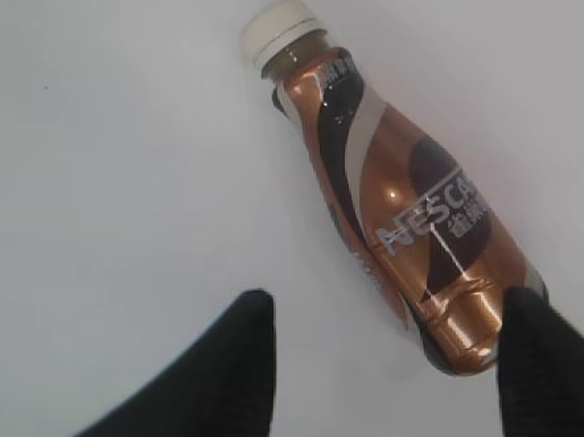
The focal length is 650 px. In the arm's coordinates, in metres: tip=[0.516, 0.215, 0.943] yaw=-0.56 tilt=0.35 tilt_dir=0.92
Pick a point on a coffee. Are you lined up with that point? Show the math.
Coffee: pixel (393, 211)
Going straight down, the gripper lands at: (370, 242)
Offset right in the image ~ 0.009 m
Offset up in the image ~ 0.013 m
Image right, in the arm's axes = (cos(yaw), sin(yaw)) = (cos(-0.56), sin(-0.56)) = (0.847, -0.531)
Image up, in the arm's axes = (-sin(yaw), cos(yaw)) = (0.531, 0.847)
Move = offset right * image right + offset up * image up = 0.009 * (0.847, -0.531) + 0.013 * (0.531, 0.847) = (0.015, 0.006) m
Target = tip + move = (0.516, 0.215) + (0.015, 0.006) = (0.531, 0.221) m
Distance to move = sqrt(0.015**2 + 0.006**2) = 0.016 m
Lined up (within 0.02 m)? 0.016 < 0.02, so yes
